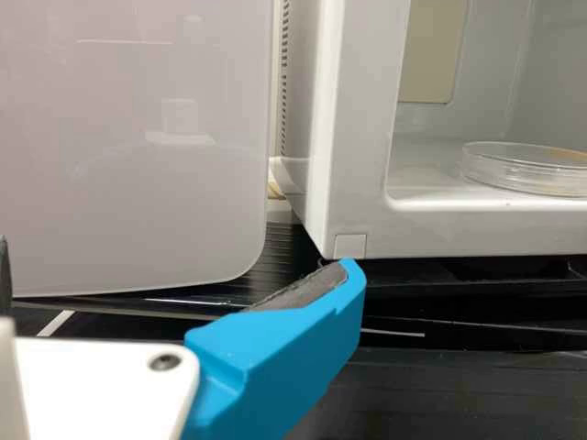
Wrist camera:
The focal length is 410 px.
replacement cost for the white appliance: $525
What distance is there between the dish at (525, 169) and the spot at (539, 295)? Tell me briefly.
approx 0.080 m
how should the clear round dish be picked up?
gently by its sides, keeping it level
distance camera the point at (356, 128)
Answer in a sentence.
The camera is 0.215 m from the point at (356, 128).
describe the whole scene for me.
an open white appliance sits on a dark, shiny surface, with a clear round dish resting inside it on the right. a big smooth pale panel with a rounded corner takes up the left side. a blue gripper finger with a grey pad and a white part with a screw are in the foreground.
distance from camera to the dish at (525, 169)? Answer in a sentence.
I'd estimate 0.265 m.
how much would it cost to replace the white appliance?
$525
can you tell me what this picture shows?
it's a close-up of a blue gripper finger in front of an open white box-like appliance with a clear round dish inside.
